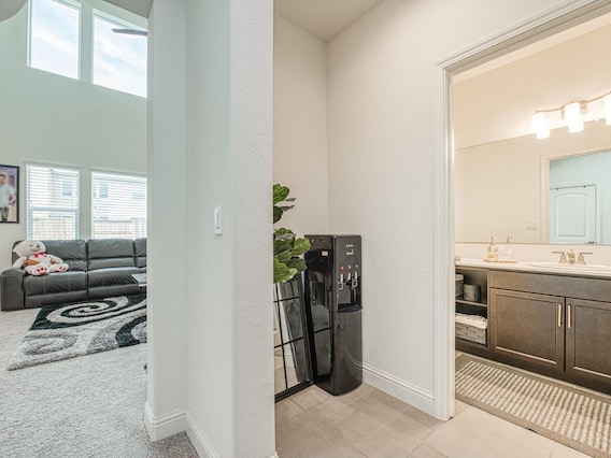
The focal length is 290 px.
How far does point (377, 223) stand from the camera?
7.17 feet

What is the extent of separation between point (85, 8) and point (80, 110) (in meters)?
1.92

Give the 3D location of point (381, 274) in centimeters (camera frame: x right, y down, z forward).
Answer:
(55, 33, 215)

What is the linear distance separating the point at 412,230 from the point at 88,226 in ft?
18.0

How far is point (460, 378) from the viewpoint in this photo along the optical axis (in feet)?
7.62

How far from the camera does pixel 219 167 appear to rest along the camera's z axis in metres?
1.21

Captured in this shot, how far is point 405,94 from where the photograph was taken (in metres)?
2.02

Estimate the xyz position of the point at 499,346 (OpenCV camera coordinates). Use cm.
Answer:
(166, 101, 257)

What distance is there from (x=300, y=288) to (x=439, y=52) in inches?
72.6

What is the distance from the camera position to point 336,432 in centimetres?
165

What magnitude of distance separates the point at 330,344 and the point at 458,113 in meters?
2.94

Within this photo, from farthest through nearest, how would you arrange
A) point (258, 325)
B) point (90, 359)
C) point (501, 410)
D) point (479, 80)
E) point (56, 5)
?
point (56, 5) > point (479, 80) > point (90, 359) > point (501, 410) > point (258, 325)

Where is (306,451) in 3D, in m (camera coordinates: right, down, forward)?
(0.00, 1.15, 1.50)

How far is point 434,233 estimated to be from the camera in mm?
1844

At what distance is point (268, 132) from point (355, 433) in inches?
66.3

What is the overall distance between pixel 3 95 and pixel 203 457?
592 cm

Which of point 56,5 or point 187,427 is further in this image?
point 56,5

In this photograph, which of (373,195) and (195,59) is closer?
(195,59)

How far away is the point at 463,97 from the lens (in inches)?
131

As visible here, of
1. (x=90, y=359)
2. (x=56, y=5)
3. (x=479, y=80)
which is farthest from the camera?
(x=56, y=5)

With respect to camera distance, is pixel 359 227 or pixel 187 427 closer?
pixel 187 427

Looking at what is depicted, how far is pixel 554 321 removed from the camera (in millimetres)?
2283

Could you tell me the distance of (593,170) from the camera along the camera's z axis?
8.52 feet
